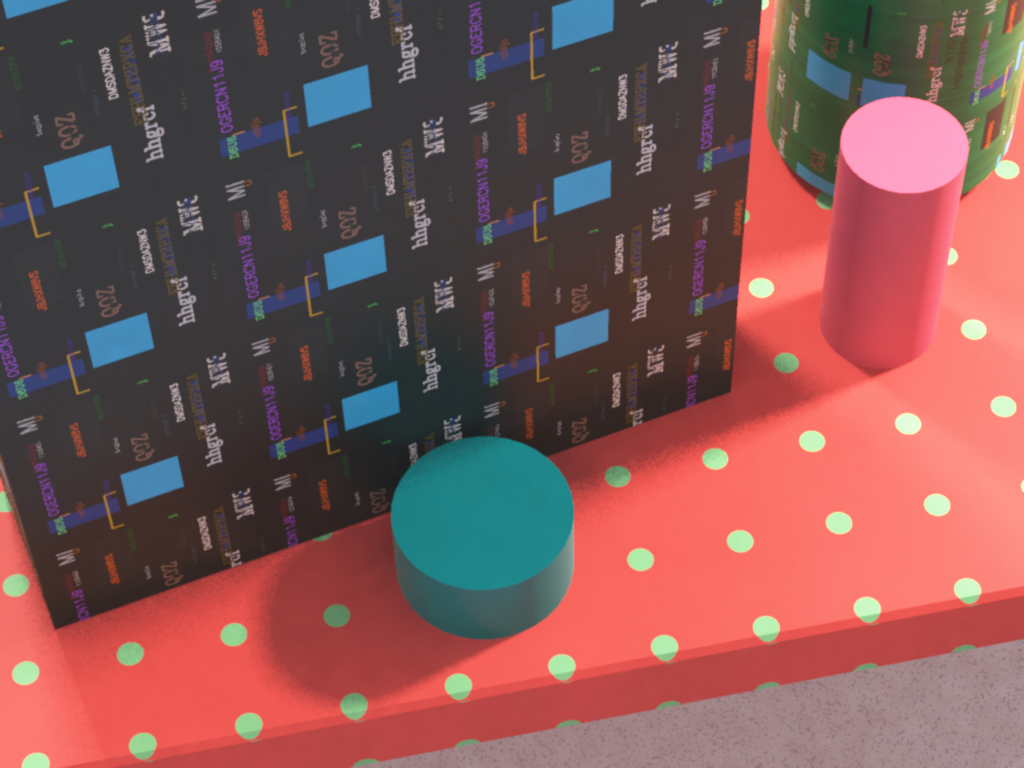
For this image, determine the depth of the spot at pixel (x=441, y=557). Roughly is fine. Say it as you would aloud. Seven hundred forty-three millimetres.
Camera distance of the cylinder at pixel (x=483, y=537)? Roughly is fine. Say it as you would aloud. Seven hundred forty-seven millimetres.
distance from camera to the spot at pixel (x=34, y=555)? Roughly is fine. Say it as you would aloud. Seven hundred thirty millimetres.
So how far away from us is the spot at pixel (x=128, y=322) in this picture? Roughly is fine. Say it as you would aloud. Six hundred sixty-nine millimetres.
Give the 3D distance separating the cylinder at pixel (x=483, y=537) and the spot at pixel (x=747, y=267). Roughly is fine. Say it as you would aloud. One hundred forty-six millimetres.
How far from the camera would you say the spot at pixel (x=553, y=550) is? Roughly is fine. Say it as you would aloud. Seven hundred forty-four millimetres.
Tell me the distance from the viewpoint to the spot at pixel (x=705, y=366). Roughly is fine. Say it as you would aloud. Seven hundred ninety millimetres.
What's the z-distance of the spot at pixel (x=747, y=267) from the camera? Roughly is fine. Say it as you would aloud. Eight hundred thirty-six millimetres.
